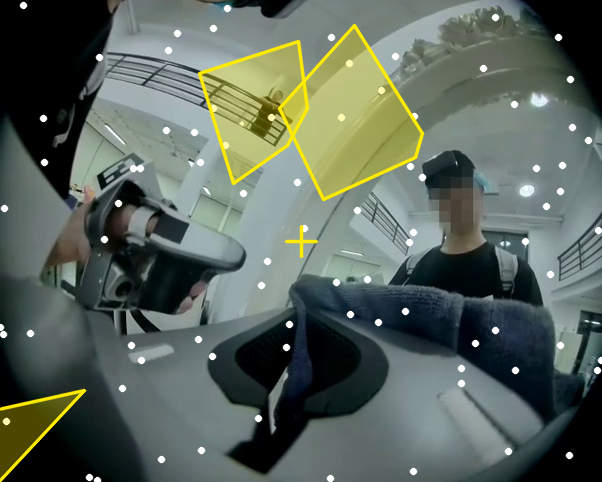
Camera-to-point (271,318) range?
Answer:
0.087 m
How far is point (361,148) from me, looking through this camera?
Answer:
0.134 m
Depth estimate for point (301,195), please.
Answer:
0.170 m
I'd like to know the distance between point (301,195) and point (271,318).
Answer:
0.136 m
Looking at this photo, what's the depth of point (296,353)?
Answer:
0.096 m
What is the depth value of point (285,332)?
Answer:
0.089 m
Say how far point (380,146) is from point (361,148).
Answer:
0.025 m
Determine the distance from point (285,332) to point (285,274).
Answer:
0.080 m
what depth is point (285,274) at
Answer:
0.165 m
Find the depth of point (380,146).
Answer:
0.133 m
